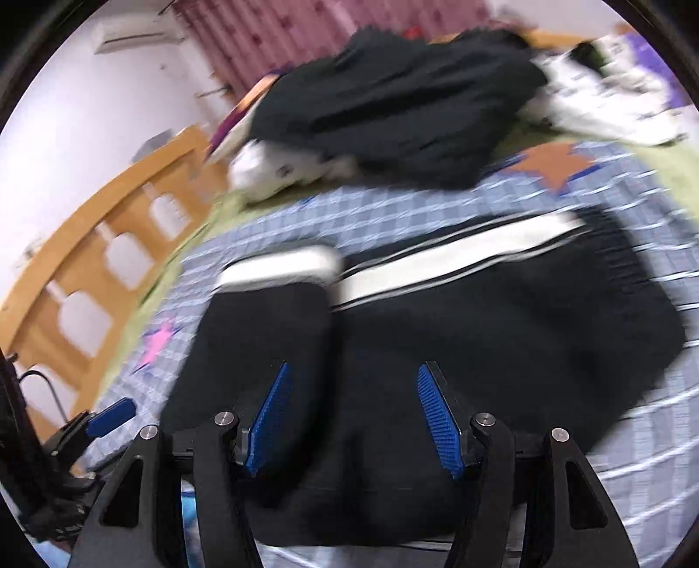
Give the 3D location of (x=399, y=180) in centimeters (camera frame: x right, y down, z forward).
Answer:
(7.1, -18.7, 39.6)

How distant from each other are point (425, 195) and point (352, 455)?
32.6cm

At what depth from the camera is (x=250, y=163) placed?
535 millimetres

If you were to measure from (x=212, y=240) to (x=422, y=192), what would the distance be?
18.97 inches

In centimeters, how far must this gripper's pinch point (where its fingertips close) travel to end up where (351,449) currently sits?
6.4

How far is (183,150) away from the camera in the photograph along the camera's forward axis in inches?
31.99

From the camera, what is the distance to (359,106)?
333 mm

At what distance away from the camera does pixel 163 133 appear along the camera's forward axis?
42.20 inches

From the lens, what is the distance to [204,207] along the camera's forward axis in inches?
36.74

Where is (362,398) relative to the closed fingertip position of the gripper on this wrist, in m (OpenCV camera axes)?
(0.004, 0.033, 0.049)

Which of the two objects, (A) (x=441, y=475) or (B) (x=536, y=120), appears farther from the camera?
(B) (x=536, y=120)

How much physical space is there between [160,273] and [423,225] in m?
0.806

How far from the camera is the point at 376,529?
0.356ft

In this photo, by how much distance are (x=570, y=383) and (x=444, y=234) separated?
0.535ft

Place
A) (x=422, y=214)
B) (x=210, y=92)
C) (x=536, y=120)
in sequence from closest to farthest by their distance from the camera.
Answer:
(x=422, y=214) → (x=536, y=120) → (x=210, y=92)

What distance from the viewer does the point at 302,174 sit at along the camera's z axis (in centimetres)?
52.1

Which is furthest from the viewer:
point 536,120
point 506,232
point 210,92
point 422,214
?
point 210,92

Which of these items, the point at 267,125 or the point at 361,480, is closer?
the point at 361,480

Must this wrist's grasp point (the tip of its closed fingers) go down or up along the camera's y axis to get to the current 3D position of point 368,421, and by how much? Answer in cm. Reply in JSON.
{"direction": "down", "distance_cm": 4.4}

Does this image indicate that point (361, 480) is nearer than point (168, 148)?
Yes

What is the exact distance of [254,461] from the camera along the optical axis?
64mm

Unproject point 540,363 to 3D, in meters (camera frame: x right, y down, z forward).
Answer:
(0.116, 0.041, 0.136)

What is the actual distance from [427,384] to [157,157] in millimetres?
1113

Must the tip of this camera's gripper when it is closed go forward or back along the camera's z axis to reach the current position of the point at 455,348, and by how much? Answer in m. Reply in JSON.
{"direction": "forward", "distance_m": 0.043}

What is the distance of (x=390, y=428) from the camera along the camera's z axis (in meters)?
0.155

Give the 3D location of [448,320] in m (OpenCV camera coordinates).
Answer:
(0.068, 0.016, 0.187)

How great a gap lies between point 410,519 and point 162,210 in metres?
1.050
